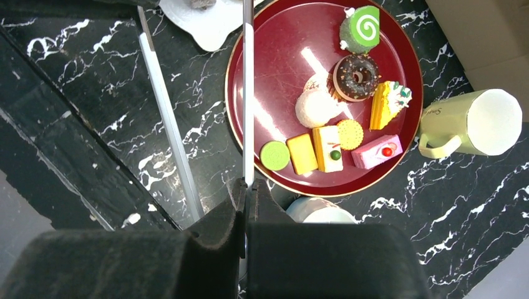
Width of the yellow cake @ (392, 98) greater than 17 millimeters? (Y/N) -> Y
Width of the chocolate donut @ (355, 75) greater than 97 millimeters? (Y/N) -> N
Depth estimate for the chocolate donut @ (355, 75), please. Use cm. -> 40.7 centimeters
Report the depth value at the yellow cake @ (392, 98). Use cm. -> 39.2 centimeters
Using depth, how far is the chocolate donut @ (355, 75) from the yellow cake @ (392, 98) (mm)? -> 63 millimeters
